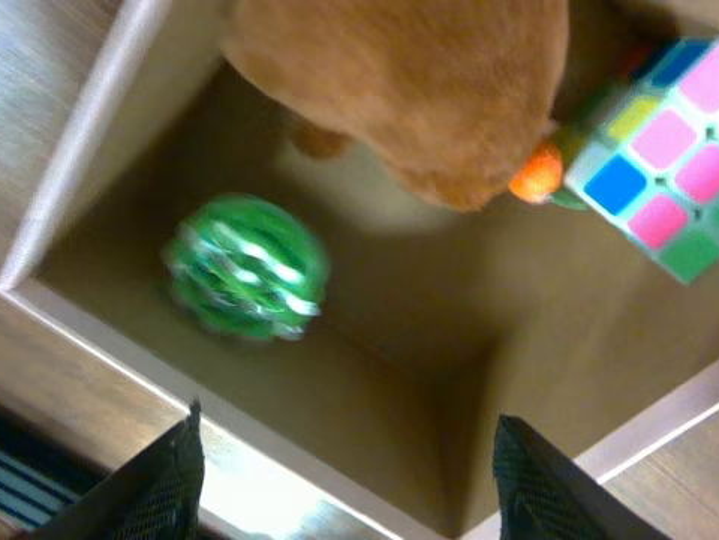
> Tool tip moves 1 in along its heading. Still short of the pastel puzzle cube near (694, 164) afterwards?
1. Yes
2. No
1.
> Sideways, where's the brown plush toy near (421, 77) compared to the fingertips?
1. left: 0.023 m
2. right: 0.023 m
2.
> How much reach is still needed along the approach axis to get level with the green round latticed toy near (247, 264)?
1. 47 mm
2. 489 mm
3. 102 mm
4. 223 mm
3.
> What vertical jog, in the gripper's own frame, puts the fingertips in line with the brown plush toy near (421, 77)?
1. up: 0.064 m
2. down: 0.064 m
1.
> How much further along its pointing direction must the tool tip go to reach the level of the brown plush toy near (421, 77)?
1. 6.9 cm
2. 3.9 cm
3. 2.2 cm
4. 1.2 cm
1.
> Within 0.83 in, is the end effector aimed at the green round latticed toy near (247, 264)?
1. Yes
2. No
2.
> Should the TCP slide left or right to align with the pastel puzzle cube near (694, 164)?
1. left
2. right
2.
